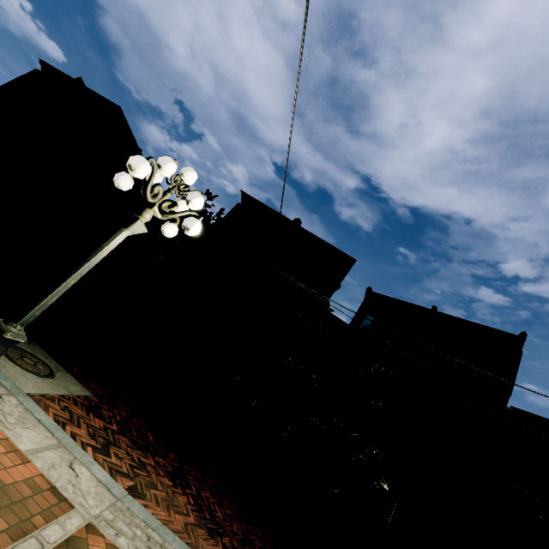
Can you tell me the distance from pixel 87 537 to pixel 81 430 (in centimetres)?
229

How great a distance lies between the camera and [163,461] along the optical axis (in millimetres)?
5508

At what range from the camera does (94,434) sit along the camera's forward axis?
456cm

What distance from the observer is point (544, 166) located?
75375 millimetres

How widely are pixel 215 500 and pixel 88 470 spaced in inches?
131

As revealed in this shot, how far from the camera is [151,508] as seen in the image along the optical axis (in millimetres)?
3834

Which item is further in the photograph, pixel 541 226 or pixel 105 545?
pixel 541 226

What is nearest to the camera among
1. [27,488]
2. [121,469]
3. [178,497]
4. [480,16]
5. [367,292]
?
[27,488]

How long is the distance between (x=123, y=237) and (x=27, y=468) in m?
2.58

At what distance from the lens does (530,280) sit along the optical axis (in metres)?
73.8

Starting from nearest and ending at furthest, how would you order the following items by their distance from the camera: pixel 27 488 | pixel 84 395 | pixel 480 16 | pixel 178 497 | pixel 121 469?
1. pixel 27 488
2. pixel 121 469
3. pixel 178 497
4. pixel 84 395
5. pixel 480 16

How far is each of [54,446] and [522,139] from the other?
111966 millimetres

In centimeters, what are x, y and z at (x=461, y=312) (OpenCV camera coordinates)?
(5394, 1099, 7900)

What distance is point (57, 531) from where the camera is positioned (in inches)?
91.6

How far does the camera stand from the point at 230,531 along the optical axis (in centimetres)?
486

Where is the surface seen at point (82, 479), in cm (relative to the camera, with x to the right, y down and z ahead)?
(-219, 233, 313)

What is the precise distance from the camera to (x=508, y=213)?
78.8 metres

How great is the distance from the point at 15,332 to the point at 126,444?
3.32m

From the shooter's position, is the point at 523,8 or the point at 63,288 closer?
the point at 63,288

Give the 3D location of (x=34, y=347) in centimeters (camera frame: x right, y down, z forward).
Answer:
(-528, 161, 604)

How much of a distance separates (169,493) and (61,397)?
99.7 inches

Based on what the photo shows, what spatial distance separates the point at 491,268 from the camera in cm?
7844

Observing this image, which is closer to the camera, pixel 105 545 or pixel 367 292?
pixel 105 545
